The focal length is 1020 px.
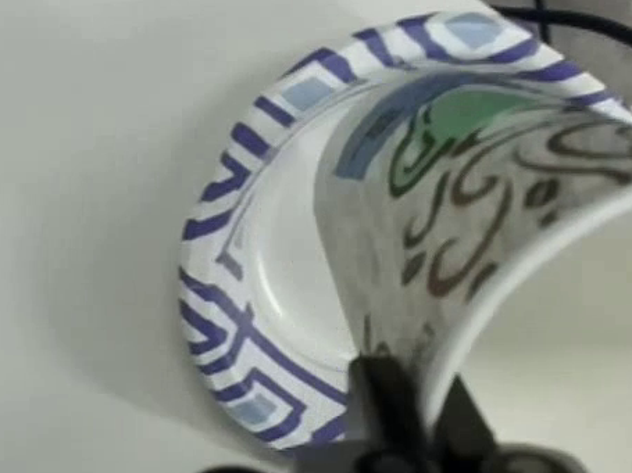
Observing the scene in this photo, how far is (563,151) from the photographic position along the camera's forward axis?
0.174 metres

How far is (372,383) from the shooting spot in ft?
0.514

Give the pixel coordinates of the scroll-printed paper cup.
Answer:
(606, 275)

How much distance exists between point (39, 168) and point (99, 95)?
1.16 inches

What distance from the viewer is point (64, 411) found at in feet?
1.109

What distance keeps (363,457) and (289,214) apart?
0.207 meters

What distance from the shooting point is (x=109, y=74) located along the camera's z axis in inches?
12.10

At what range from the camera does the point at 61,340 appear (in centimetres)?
33.0

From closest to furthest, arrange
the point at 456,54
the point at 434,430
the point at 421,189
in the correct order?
the point at 434,430 → the point at 421,189 → the point at 456,54

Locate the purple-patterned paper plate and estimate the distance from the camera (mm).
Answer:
(227, 336), 308 mm

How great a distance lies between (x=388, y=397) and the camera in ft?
0.498

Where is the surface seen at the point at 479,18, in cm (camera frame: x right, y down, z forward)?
(4.4, -6.0, 29.3)

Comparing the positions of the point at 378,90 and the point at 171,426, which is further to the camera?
the point at 171,426

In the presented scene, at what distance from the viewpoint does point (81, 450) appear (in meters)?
0.344

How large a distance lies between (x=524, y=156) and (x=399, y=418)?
0.186 ft

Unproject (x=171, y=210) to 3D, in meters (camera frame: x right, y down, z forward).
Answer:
(-0.047, -0.008, 0.325)

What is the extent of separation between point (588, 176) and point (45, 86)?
0.191 m

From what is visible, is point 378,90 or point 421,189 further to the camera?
point 378,90

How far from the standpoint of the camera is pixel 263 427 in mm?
318
